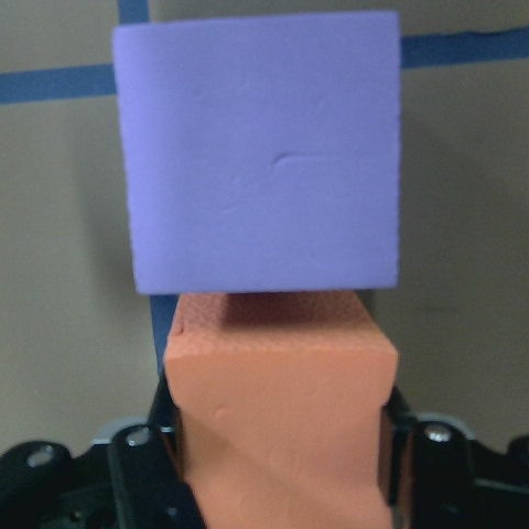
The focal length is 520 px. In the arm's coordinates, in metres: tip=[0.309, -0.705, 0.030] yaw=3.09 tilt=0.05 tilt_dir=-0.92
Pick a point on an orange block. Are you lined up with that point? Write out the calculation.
Orange block: at (278, 409)
Going straight down, the gripper lands at: (274, 388)
Gap right in the picture ≈ 0.001 m
Gap up in the picture ≈ 0.006 m, ignoring height (the point only appears below the landing spot because of the viewpoint)
Picture right, in the arm's axes = (cos(yaw), sin(yaw)) = (cos(3.09), sin(3.09)) = (-0.999, 0.052)
Picture up, in the arm's axes = (-sin(yaw), cos(yaw)) = (-0.052, -0.999)
Move = gap right × picture right + gap up × picture up = 0.001 × (-0.999, 0.052) + 0.006 × (-0.052, -0.999) = (-0.001, -0.006) m
New position = tip + move = (0.309, -0.705) + (-0.001, -0.006) = (0.308, -0.711) m
Length of the move = √((-0.001)² + (-0.006)²) = 0.006 m
Lined up (within 0.02 m)? 0.006 < 0.02, so yes
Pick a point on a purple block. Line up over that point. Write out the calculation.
Purple block: at (261, 149)
Going straight down, the gripper lands at: (274, 388)
Gap right in the picture ≈ -0.003 m
Gap up in the picture ≈ 0.070 m
Picture right, in the arm's axes = (cos(yaw), sin(yaw)) = (cos(3.09), sin(3.09)) = (-0.999, 0.052)
Picture up, in the arm's axes = (-sin(yaw), cos(yaw)) = (-0.052, -0.999)
Move = gap right × picture right + gap up × picture up = -0.003 × (-0.999, 0.052) + 0.070 × (-0.052, -0.999) = (-0.001, -0.070) m
New position = tip + move = (0.309, -0.705) + (-0.001, -0.070) = (0.308, -0.775) m
Length of the move = √((-0.001)² + (-0.070)²) = 0.070 m
Already lined up (within 0.02 m)? 0.070 ≥ 0.02, so no
